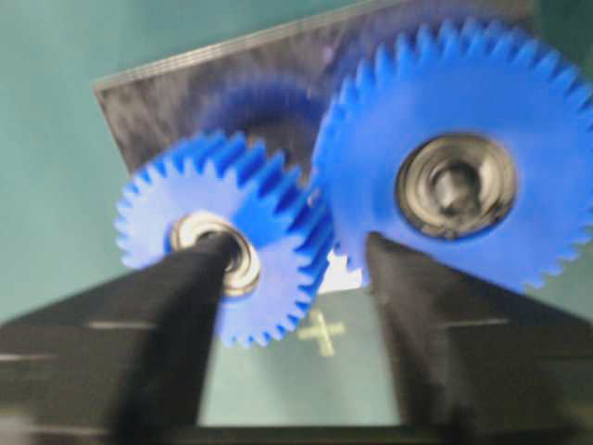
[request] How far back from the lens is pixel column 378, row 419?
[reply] 29.4 centimetres
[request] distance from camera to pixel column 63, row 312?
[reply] 9.6 centimetres
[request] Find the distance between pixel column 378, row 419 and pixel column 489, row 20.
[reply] 19.1 centimetres
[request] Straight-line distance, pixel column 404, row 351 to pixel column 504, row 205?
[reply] 6.4 centimetres
